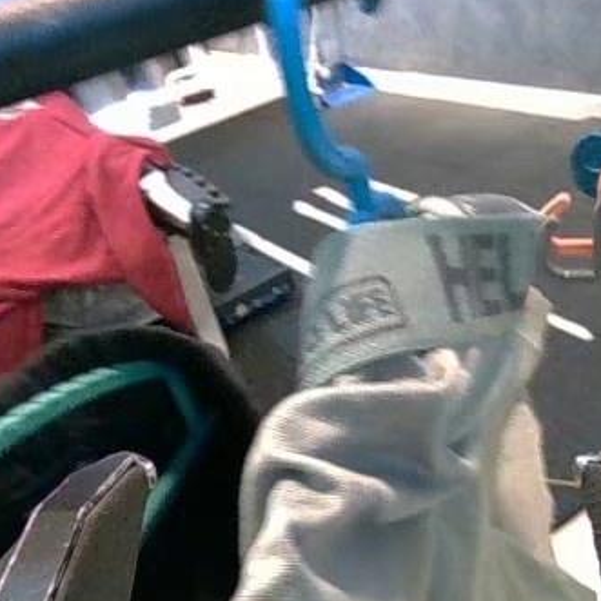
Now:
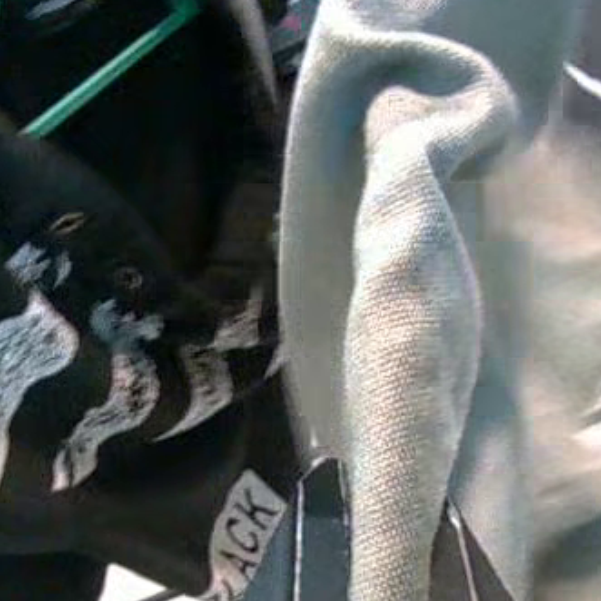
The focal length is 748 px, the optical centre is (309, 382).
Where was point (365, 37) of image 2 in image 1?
moved
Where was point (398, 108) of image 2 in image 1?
moved
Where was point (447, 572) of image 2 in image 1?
on the gripper
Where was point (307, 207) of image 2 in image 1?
moved
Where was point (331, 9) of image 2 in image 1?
moved
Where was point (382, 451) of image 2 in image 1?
moved
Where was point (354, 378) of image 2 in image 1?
moved
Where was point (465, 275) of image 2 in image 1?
moved
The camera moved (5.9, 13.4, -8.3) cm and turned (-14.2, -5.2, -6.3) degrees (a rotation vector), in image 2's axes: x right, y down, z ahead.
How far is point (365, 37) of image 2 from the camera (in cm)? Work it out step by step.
Same point in image 1: it moved, so can't triangulate
Depth by eye ≈ 10.5 cm
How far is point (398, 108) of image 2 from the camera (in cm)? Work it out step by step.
Same point in image 1: it moved, so can't triangulate
Depth by eye ≈ 10.4 cm
